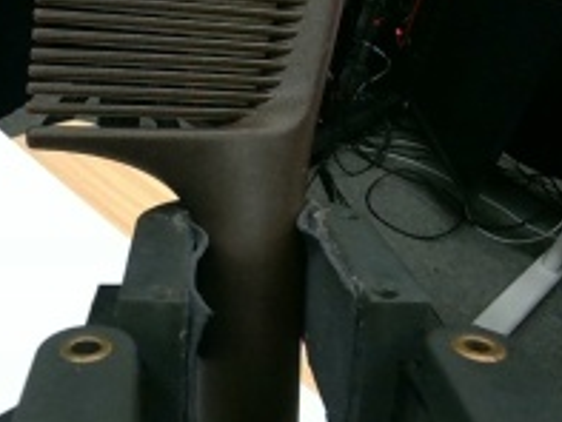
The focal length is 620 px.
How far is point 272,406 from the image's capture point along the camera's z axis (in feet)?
0.303

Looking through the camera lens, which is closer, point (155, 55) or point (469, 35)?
point (155, 55)

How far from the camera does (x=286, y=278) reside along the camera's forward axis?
9.2cm

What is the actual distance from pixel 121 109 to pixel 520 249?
1.716 metres

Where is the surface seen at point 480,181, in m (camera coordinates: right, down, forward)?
(0.483, -0.073, 1.606)

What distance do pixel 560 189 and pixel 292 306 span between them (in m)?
1.840

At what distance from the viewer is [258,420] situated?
9.2cm

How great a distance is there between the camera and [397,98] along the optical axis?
197.3 cm

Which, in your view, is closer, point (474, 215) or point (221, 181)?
point (221, 181)

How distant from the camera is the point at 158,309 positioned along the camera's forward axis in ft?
0.225

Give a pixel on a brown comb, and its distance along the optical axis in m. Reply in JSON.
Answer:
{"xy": [221, 32], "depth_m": 0.090}

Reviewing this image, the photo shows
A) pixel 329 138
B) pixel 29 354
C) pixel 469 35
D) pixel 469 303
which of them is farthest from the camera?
pixel 329 138

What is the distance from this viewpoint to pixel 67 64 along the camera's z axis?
86mm

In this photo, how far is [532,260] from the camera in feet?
5.418

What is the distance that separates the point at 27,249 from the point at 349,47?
1.541 metres

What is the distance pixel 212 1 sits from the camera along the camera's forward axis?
9.0 centimetres

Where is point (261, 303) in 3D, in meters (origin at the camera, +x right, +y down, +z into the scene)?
(-0.003, 0.014, 0.091)

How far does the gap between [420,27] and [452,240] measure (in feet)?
2.057
